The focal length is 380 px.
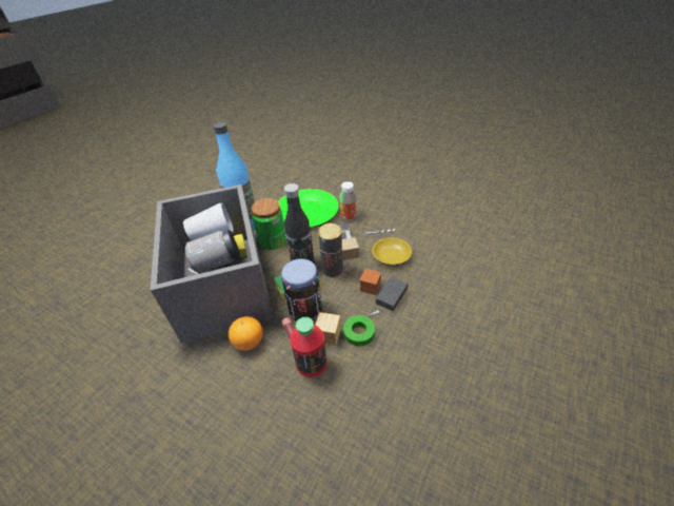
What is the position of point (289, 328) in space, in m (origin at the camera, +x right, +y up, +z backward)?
(-0.101, -0.159, -0.792)

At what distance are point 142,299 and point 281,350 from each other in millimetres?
382

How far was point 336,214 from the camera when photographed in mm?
1107

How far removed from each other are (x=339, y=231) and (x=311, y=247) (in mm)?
98

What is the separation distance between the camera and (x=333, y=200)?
113.1cm

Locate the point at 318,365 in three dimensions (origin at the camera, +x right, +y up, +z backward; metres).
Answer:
(-0.035, -0.211, -0.707)

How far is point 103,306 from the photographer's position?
88.9cm

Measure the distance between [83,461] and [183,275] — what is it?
423mm

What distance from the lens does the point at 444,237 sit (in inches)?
39.62

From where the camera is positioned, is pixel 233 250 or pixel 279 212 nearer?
pixel 233 250

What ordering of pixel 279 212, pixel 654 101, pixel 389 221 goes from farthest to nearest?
pixel 654 101 → pixel 389 221 → pixel 279 212

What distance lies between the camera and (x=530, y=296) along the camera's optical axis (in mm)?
844

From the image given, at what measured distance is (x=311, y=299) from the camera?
2.539 ft

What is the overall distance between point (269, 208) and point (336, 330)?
365mm

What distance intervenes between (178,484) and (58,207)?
103.0cm

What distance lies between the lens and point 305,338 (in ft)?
2.178

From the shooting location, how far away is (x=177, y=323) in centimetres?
75.9

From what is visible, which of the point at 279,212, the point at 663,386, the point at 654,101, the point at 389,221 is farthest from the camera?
the point at 654,101

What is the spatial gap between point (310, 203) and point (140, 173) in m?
0.668

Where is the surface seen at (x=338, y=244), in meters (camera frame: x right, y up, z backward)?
(0.004, 0.020, -0.847)

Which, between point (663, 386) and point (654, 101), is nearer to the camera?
point (663, 386)

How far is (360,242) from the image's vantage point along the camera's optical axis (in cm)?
100.8

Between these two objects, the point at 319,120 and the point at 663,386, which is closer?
the point at 663,386
